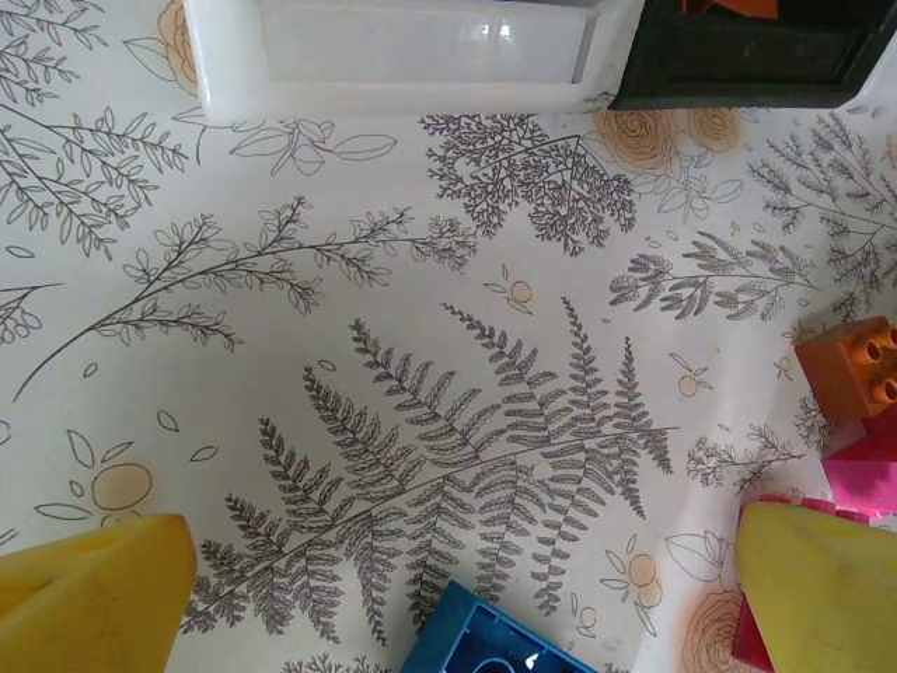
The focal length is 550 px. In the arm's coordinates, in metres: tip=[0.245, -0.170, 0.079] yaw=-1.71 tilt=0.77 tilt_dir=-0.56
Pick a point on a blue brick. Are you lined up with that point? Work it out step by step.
Blue brick: at (484, 648)
Going straight down, the gripper lands at: (376, 512)
Offset right in the image ≈ 0.025 m
Offset up in the image ≈ -0.033 m
Image right, in the arm's axes = (cos(yaw), sin(yaw)) = (cos(-1.71), sin(-1.71)) = (-0.139, -0.990)
Image up, in the arm's axes = (-sin(yaw), cos(yaw)) = (0.990, -0.139)
Move = offset right × image right + offset up × image up = 0.025 × (-0.139, -0.990) + (-0.033) × (0.990, -0.139) = (-0.036, -0.020) m
New position = tip + move = (0.245, -0.170) + (-0.036, -0.020) = (0.209, -0.190) m
Distance to move = √((-0.036)² + (-0.020)²) = 0.041 m
Lined up (within 0.02 m)? 0.041 ≥ 0.02, so no
